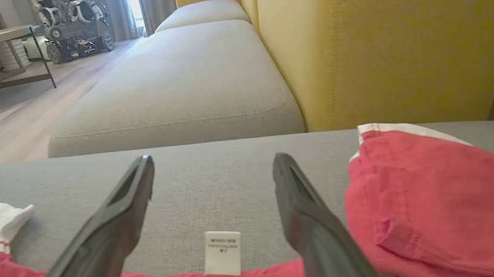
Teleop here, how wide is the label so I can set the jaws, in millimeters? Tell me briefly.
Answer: My estimate is 28 mm.
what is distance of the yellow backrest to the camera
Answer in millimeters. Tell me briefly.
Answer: 428 mm from the camera.
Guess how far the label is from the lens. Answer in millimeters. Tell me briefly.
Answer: Its depth is about 230 mm.
